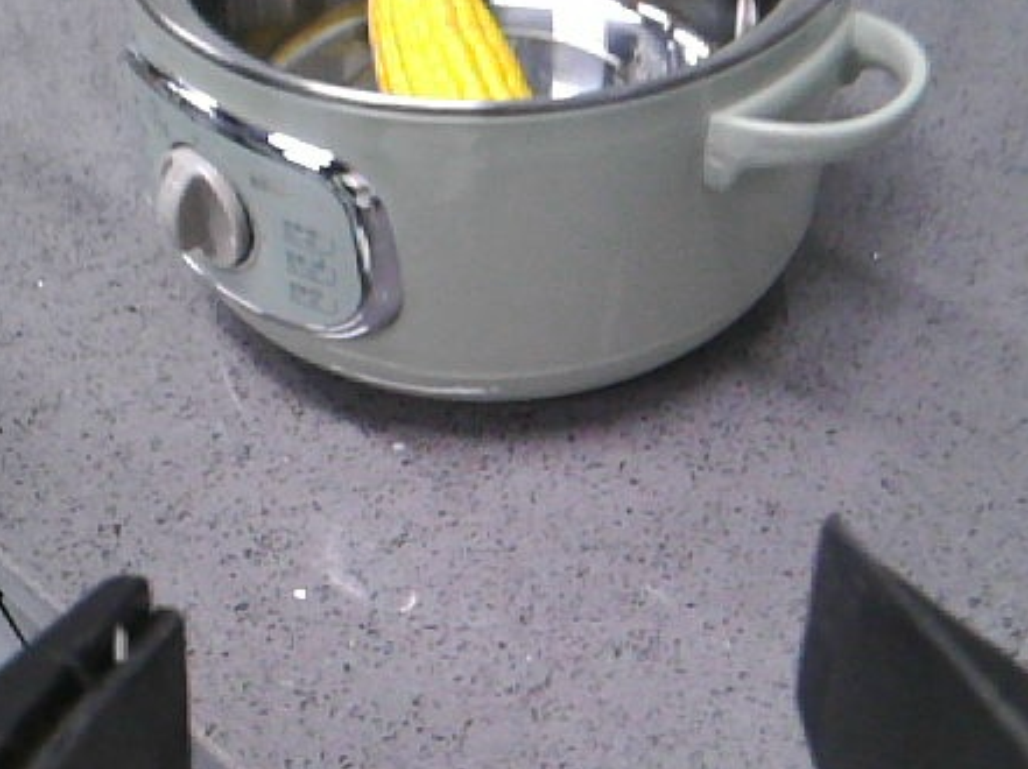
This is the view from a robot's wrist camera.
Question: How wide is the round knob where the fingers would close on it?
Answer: About 40 mm across.

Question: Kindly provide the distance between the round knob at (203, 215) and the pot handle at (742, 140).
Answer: That's roughly 160 mm.

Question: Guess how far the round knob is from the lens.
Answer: The depth is 349 mm.

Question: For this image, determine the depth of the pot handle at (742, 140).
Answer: It's roughly 313 mm from the lens.

